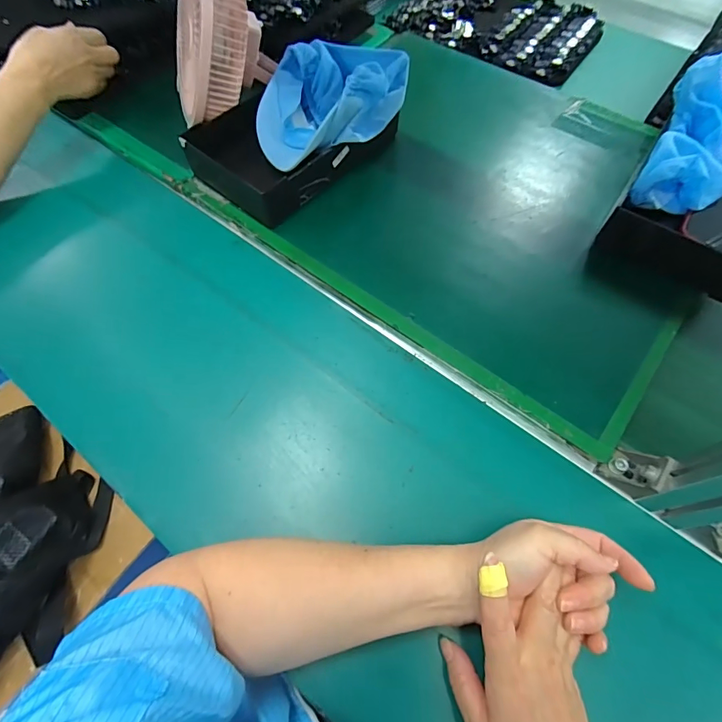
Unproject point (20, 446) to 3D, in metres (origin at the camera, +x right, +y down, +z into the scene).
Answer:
(-0.428, 0.108, 0.516)

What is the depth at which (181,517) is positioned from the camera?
15.18 inches

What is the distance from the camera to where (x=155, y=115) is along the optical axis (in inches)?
24.54

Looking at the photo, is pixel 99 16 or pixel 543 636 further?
pixel 99 16

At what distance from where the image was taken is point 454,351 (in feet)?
1.45

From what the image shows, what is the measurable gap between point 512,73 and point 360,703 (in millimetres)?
842

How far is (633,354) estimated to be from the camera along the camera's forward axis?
1.442ft

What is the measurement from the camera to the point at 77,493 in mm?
522

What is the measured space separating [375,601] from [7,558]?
0.43 m

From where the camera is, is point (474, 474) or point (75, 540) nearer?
point (474, 474)

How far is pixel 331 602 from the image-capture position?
0.975 ft

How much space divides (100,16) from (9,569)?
789mm

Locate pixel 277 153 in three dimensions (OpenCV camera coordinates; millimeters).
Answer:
(-111, -278, 560)

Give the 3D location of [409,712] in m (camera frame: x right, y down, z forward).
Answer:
(0.038, 0.275, 0.320)

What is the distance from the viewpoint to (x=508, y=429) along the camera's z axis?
16.64 inches

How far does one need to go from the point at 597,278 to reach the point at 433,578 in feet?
1.29

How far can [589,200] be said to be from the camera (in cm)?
54.8

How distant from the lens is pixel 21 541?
455 mm

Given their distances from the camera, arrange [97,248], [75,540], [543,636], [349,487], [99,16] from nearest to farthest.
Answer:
[543,636] < [349,487] < [75,540] < [97,248] < [99,16]

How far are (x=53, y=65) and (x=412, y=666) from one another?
2.564 feet

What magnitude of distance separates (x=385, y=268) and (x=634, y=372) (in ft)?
0.95

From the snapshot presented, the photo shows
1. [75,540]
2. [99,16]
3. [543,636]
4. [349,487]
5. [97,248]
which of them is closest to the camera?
[543,636]

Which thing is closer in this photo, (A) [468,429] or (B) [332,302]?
(A) [468,429]
